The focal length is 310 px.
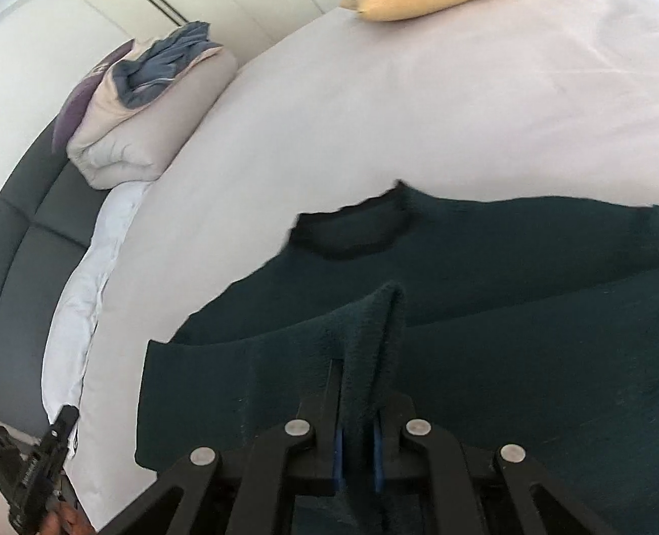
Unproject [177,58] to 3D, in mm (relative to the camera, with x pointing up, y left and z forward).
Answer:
(775, 580, 859)

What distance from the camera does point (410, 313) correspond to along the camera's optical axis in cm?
17.2

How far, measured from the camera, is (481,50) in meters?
0.27

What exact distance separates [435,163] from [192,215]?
42.4 centimetres

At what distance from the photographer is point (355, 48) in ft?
1.59

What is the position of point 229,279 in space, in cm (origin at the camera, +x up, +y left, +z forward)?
(-1.2, 10.9, 32.6)

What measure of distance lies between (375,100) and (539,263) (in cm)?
29.1

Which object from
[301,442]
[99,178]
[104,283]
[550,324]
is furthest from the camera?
[99,178]

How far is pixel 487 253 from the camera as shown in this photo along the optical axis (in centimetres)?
15.3

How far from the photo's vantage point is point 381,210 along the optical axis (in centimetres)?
23.2

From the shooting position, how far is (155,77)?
0.79 meters

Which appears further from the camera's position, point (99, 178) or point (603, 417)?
point (99, 178)

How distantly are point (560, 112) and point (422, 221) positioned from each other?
0.16m

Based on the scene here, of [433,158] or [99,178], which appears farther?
[99,178]

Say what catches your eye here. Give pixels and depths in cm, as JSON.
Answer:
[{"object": "white bed", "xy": [404, 103], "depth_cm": 29.6}, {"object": "dark green sweater", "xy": [530, 351], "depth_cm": 11.3}]

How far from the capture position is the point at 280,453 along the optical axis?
6.5 centimetres

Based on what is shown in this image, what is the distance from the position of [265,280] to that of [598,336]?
24.2 centimetres

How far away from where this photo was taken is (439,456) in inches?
2.38
